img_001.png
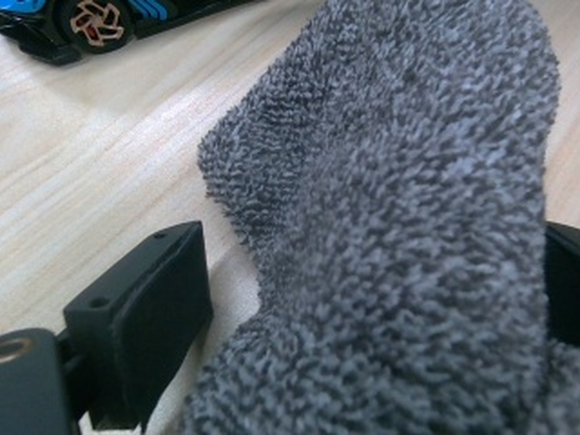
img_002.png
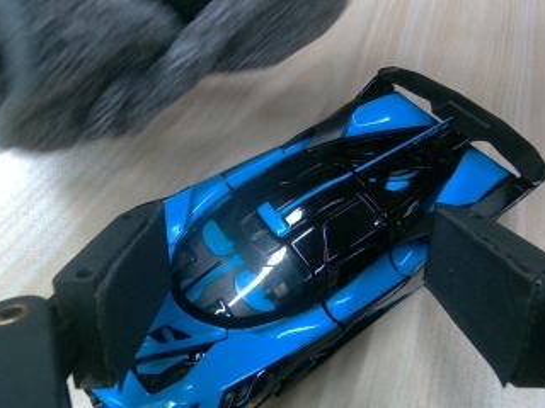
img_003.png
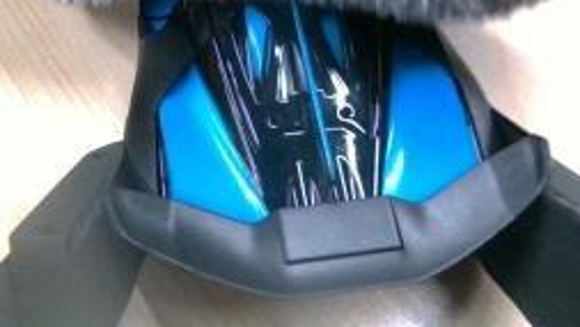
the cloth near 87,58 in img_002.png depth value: 101 mm.
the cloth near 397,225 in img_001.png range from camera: 48 mm.
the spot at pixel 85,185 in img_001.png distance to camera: 128 mm.
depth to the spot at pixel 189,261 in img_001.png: 85 mm.
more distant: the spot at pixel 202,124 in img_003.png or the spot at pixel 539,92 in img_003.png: The spot at pixel 539,92 in img_003.png.
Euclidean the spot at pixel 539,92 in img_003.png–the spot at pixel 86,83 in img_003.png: 114 mm.
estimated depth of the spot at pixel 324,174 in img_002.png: 109 mm.
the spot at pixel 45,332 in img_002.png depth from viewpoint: 54 mm.
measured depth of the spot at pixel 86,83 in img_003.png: 123 mm.
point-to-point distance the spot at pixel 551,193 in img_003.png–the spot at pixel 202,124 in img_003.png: 55 mm.
